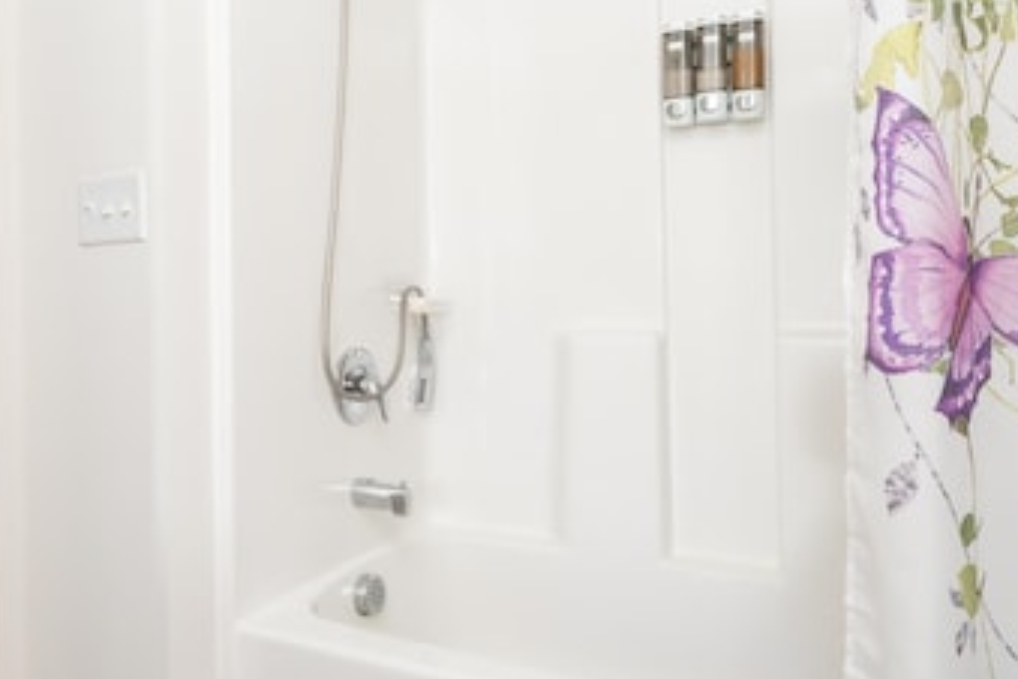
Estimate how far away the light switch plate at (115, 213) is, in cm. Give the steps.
Edges: (111, 173), (111, 245)
Real span ≈ 12.7 cm
Span in the image = 245 - 173 = 72 px
Focal length ≈ 810 px
Distance from the camera = focal length × real span / span in the image = 810 × 12.7 / 72 = 142.9 cm
